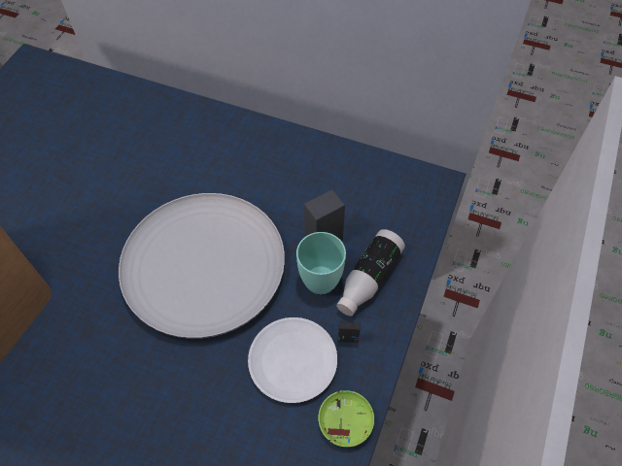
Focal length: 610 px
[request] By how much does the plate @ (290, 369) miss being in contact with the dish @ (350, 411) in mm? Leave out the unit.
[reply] 13
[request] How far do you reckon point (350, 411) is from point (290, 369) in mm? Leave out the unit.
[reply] 109
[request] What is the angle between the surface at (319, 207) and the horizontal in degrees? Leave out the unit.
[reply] 0
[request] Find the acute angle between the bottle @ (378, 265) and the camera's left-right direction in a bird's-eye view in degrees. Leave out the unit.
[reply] 57
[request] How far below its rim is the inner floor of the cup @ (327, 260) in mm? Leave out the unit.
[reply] 88
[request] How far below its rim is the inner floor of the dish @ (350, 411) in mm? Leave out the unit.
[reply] 14
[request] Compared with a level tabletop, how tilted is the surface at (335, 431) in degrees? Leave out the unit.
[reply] 1
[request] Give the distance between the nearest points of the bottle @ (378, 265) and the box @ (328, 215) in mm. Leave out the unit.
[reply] 47
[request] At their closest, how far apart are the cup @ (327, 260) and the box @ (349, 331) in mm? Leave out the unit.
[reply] 62
